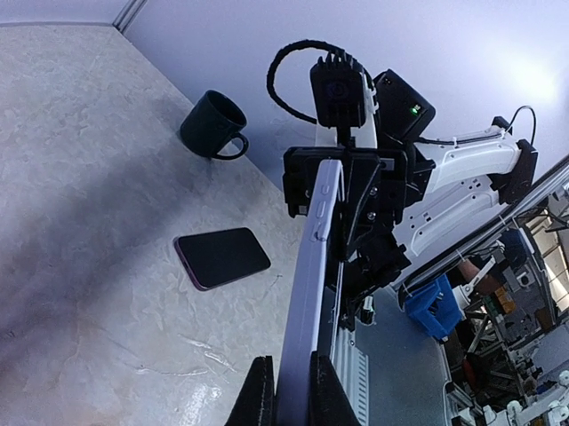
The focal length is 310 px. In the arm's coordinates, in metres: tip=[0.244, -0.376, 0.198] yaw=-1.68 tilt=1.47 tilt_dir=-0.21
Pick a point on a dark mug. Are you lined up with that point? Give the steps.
Dark mug: pixel (216, 120)
Going straight down, the gripper lands at: (289, 368)
Error right in the picture ≈ -0.042 m
Error up in the picture ≈ 0.422 m
Picture right, in the arm's axes = (cos(yaw), sin(yaw)) = (cos(-1.68), sin(-1.68)) = (-0.109, -0.994)
Picture up, in the arm's axes = (-sin(yaw), cos(yaw)) = (0.994, -0.109)
Move = error right × picture right + error up × picture up = -0.042 × (-0.109, -0.994) + 0.422 × (0.994, -0.109) = (0.424, -0.004) m
Target = tip + move = (0.244, -0.376) + (0.424, -0.004) = (0.668, -0.380) m
Length of the move = √(0.424² + (-0.004)²) = 0.424 m
Lined up (within 0.02 m)? 0.424 ≥ 0.02, so no
